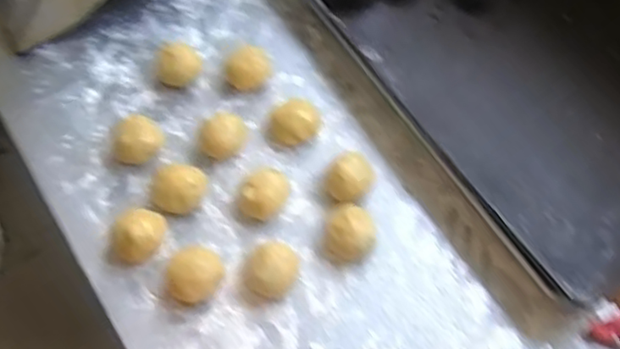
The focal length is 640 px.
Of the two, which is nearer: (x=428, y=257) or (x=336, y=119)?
(x=428, y=257)

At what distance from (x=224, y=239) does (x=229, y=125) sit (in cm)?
12.8

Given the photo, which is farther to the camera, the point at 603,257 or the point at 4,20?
the point at 4,20

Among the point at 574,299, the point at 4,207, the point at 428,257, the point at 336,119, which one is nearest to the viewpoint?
the point at 574,299

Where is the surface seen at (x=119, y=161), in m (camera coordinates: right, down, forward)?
(-0.221, -0.015, 0.737)

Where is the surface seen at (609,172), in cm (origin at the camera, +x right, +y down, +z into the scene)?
(34.1, -0.2, 72.6)

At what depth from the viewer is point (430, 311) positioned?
26.60 inches

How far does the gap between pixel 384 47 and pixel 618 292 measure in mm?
389

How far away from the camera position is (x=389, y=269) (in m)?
0.706

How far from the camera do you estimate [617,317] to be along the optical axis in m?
0.673

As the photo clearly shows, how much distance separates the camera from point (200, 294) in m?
0.656

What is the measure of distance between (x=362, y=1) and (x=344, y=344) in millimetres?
429

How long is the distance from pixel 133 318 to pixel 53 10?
39.0 centimetres

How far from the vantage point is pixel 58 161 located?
29.21 inches

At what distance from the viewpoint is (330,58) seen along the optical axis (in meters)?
0.809

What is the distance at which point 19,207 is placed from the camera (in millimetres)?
1607

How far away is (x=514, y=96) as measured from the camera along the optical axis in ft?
2.496

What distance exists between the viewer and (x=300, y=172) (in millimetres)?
758

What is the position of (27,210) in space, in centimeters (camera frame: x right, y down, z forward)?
(-71.1, 9.1, 160.6)

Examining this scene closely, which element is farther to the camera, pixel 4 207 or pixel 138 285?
pixel 4 207

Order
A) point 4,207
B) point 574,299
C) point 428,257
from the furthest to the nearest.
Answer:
point 4,207, point 428,257, point 574,299

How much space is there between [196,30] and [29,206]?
995 mm

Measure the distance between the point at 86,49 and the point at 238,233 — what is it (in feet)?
1.039
